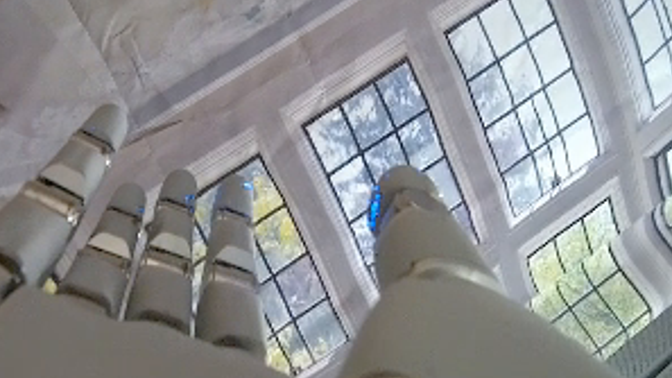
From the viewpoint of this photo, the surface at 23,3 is 54.0 cm away.
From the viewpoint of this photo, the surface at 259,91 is 67.7 cm away.
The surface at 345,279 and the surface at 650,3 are 69.3 cm apart.
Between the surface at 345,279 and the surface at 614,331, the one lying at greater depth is the surface at 614,331.
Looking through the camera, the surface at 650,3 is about 103.0 cm away.
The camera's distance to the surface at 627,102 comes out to 102.0 cm.
